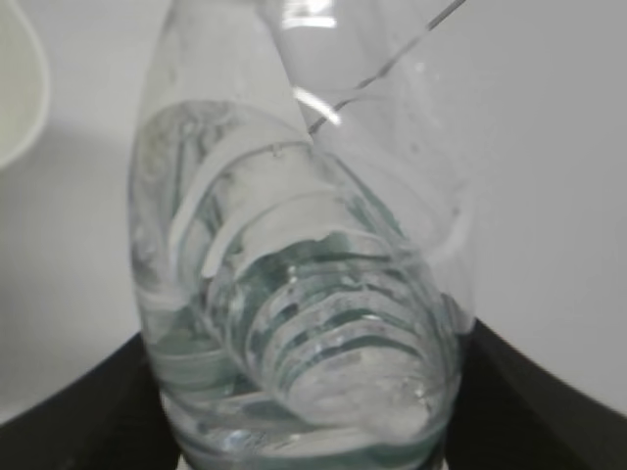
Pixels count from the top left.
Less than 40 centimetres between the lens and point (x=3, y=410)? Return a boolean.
True
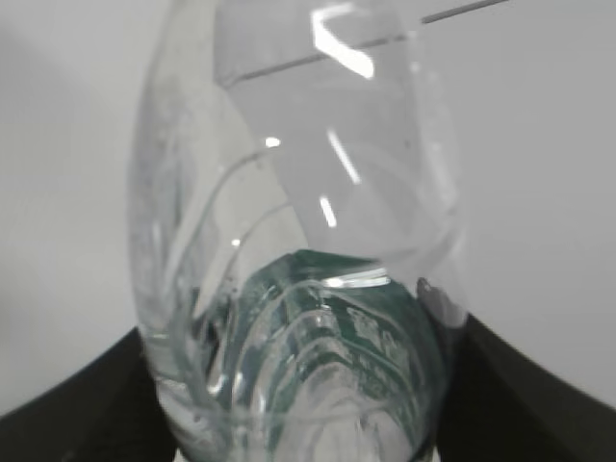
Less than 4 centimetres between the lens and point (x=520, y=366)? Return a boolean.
False
